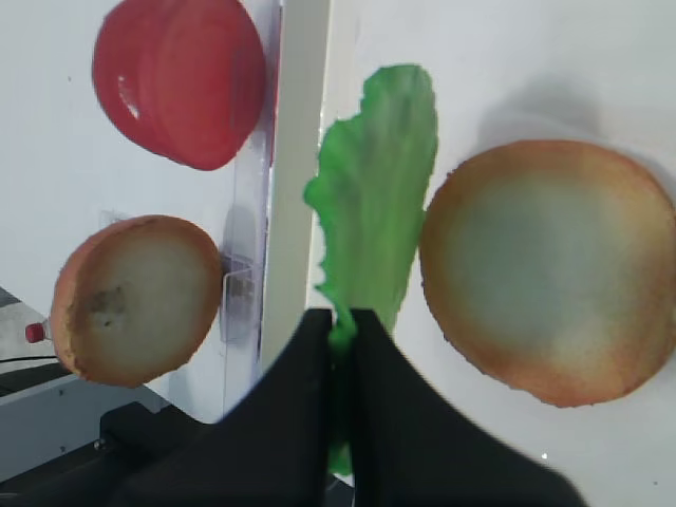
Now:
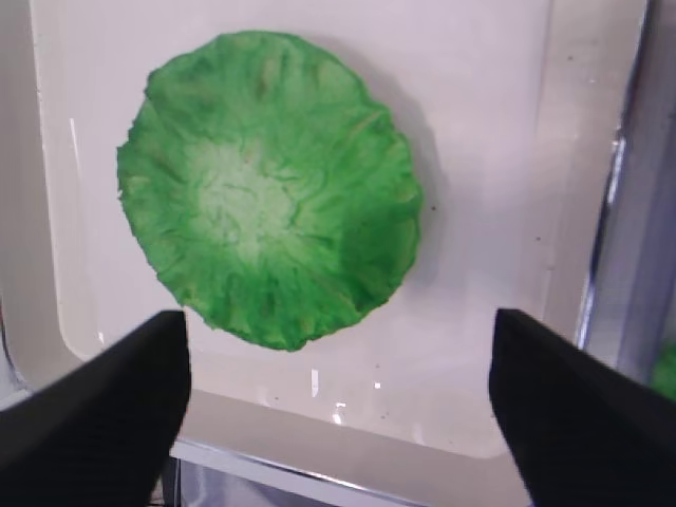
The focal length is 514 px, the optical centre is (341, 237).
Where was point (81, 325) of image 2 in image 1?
hidden
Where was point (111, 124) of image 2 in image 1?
hidden
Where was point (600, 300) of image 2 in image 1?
out of view
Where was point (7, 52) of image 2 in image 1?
[302, 105]
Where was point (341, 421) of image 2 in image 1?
out of view
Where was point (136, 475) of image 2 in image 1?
on the gripper
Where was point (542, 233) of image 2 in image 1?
out of view
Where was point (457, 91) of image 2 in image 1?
out of view
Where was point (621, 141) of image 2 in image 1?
out of view
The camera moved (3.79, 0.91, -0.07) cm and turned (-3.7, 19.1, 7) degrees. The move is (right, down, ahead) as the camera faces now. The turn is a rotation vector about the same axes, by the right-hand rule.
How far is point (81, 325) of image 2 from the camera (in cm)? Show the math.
Match in image 1: hidden, so can't triangulate
Estimated depth ≈ 27.1 cm
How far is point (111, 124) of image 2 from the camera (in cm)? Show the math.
Match in image 1: hidden, so can't triangulate
Estimated depth ≈ 23.5 cm
